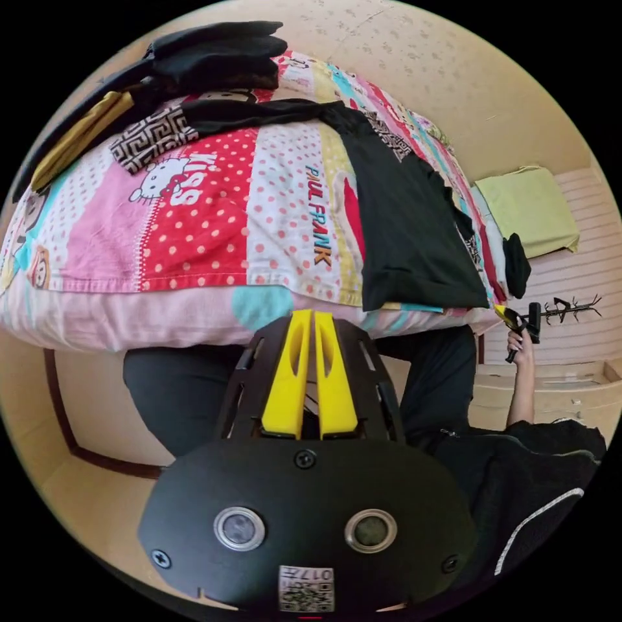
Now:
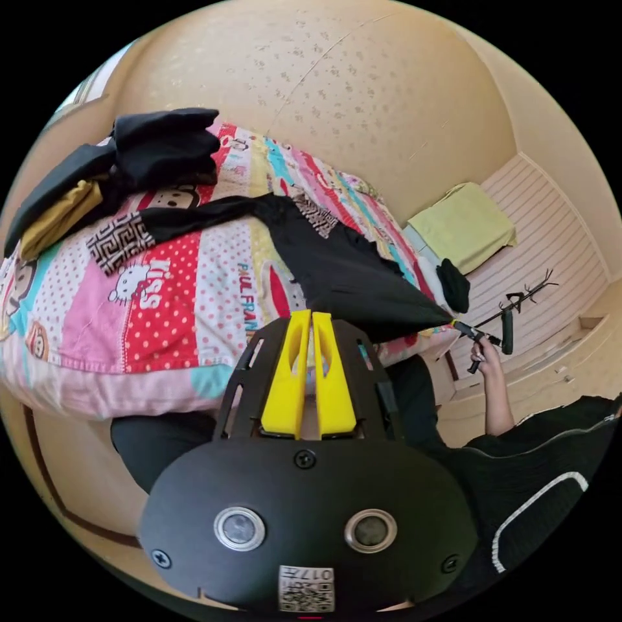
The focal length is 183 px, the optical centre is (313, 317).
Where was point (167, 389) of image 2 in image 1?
[199, 314]
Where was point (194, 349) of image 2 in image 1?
[241, 260]
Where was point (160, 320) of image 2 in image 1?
[197, 219]
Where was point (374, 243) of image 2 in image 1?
[449, 188]
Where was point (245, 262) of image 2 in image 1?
[315, 166]
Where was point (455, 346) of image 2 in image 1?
[492, 329]
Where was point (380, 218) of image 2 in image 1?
[450, 167]
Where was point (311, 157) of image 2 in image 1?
[378, 88]
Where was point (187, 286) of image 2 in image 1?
[238, 181]
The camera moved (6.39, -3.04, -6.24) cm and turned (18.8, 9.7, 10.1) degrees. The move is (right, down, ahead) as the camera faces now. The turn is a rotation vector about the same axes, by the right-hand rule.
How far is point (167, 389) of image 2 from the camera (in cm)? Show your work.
Match in image 1: (199, 314)
Lens distortion: too large to triangulate
Estimated depth: about 19.0 cm
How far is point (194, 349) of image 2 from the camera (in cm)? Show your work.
Match in image 1: (241, 260)
Lens distortion: too large to triangulate
Estimated depth: about 21.9 cm
